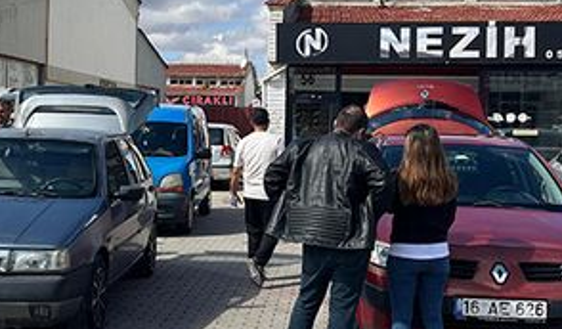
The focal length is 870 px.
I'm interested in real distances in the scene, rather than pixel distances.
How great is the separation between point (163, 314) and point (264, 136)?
2.53m

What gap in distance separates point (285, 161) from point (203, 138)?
8.87m

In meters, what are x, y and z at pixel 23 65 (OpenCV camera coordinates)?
(-7.24, -2.77, 24.04)

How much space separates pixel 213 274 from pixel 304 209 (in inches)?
169

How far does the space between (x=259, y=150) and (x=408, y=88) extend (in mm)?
4000

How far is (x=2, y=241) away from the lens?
227 inches

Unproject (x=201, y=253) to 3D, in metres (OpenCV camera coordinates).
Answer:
(-0.99, 1.10, 10.76)

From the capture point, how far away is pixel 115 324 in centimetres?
701

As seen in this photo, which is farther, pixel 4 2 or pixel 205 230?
pixel 4 2

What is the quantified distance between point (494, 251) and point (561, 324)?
62 centimetres

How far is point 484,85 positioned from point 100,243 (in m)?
14.7

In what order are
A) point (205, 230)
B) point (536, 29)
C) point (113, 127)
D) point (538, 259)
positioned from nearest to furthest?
point (538, 259)
point (113, 127)
point (205, 230)
point (536, 29)

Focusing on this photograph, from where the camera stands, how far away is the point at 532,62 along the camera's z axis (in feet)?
63.2

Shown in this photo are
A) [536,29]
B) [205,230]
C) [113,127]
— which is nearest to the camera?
[113,127]

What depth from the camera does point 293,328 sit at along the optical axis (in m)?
5.75

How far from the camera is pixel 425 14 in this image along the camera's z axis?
22.9 meters

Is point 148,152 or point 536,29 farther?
point 536,29

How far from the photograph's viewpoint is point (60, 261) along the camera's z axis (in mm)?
5821

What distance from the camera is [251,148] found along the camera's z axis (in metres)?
9.15

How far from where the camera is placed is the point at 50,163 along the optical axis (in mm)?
7154

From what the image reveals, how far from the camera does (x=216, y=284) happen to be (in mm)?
8932

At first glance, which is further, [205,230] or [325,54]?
[325,54]

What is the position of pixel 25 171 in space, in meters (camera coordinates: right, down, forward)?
(-2.10, 0.06, 7.03)
